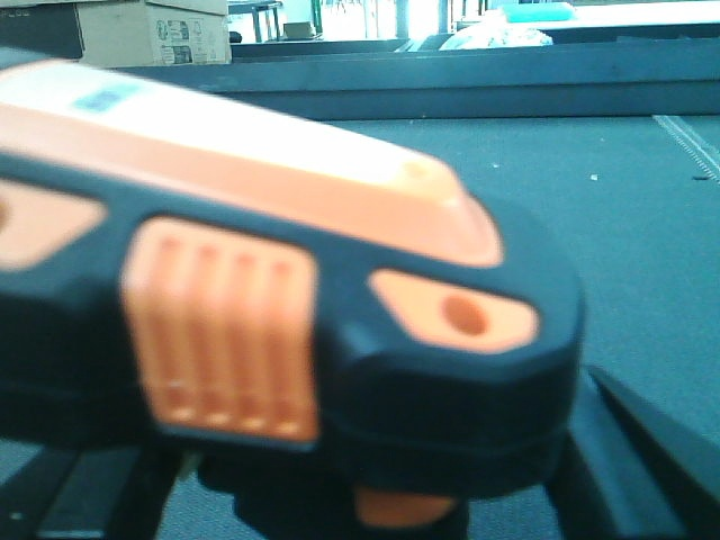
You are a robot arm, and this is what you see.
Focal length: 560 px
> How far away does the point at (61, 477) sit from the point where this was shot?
The camera is 3.2 inches from the point at (61, 477).
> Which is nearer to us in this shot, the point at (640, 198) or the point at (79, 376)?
The point at (79, 376) is closest.
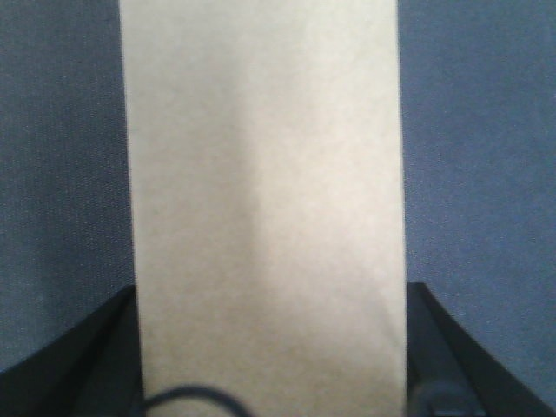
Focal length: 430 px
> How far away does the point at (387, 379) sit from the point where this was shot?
The camera is 3.1 inches from the point at (387, 379).
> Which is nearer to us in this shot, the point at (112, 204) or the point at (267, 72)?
The point at (267, 72) is closest.
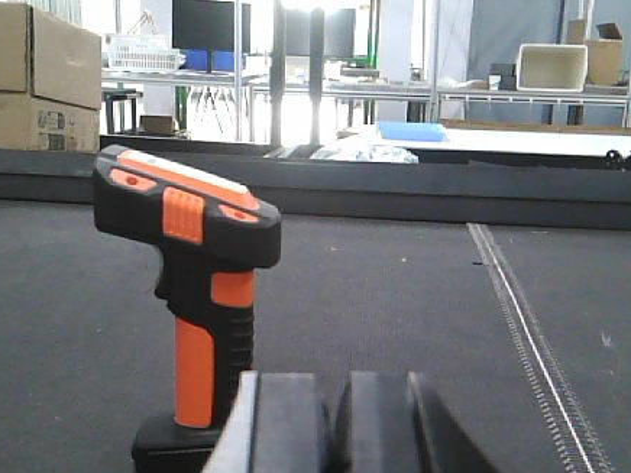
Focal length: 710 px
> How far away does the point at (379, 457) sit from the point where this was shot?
The camera is 3.7 inches from the point at (379, 457).
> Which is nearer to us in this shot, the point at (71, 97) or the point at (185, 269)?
The point at (185, 269) is closest.
